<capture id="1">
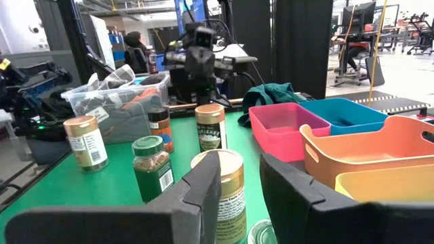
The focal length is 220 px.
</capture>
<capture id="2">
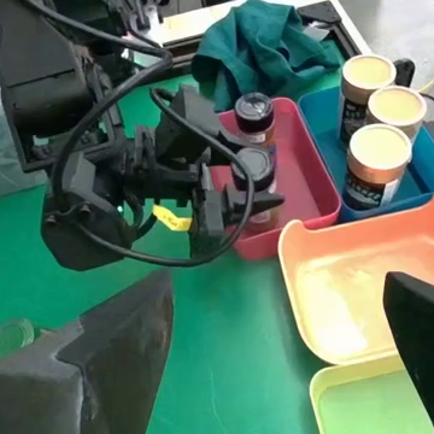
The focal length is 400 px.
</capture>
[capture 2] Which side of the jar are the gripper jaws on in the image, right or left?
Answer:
Left.
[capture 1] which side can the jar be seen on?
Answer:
Left.
